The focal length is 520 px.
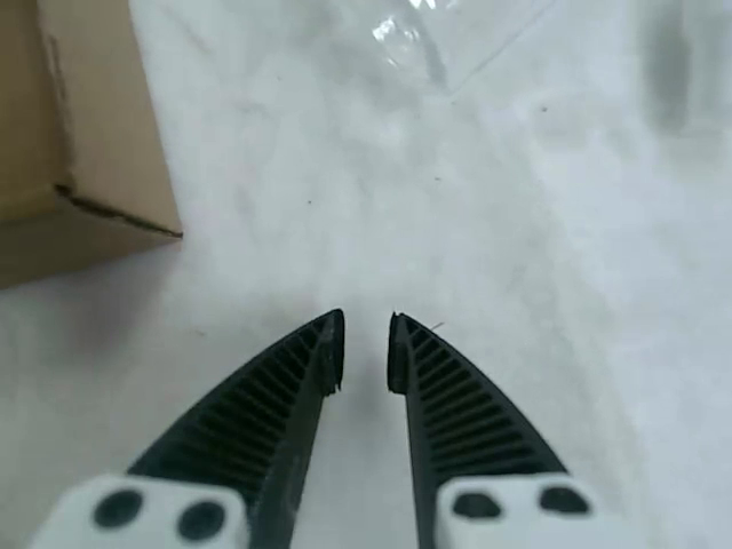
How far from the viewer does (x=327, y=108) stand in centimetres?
18.6

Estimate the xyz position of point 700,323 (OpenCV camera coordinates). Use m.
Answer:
(0.115, 0.019, 0.175)

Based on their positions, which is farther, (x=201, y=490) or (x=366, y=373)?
(x=366, y=373)

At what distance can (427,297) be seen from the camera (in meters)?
0.176

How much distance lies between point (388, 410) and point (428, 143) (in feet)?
0.304

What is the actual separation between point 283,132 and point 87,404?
0.113 meters

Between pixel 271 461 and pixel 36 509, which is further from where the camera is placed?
pixel 36 509

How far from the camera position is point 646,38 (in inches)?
7.10

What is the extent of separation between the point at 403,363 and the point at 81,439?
11.6 centimetres

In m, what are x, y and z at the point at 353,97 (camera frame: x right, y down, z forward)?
(-0.002, -0.061, 0.186)

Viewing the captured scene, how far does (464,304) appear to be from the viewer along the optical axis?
0.574 feet

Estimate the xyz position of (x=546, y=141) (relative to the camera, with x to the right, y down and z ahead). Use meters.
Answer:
(0.066, -0.045, 0.183)

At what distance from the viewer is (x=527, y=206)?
178 mm

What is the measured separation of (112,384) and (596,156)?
18.1 cm

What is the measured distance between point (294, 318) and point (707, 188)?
14.9 cm

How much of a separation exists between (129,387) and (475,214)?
0.426 feet

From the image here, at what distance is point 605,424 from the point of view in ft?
0.562

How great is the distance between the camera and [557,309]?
174mm

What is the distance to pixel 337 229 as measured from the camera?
0.179m

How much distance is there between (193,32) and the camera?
18.9 cm
